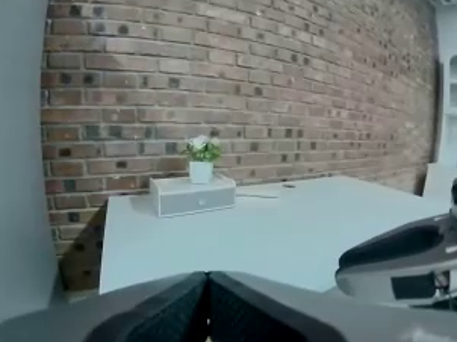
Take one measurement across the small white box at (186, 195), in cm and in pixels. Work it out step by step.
Real size: about 24.2 cm
Edge pixels: (153, 198), (235, 192)
Size in the image = sqrt((235 - 153)^2 + (198 - 192)^2) = 82 px
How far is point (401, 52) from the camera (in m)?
1.33
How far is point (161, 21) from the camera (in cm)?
72.5
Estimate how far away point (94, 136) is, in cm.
70.7
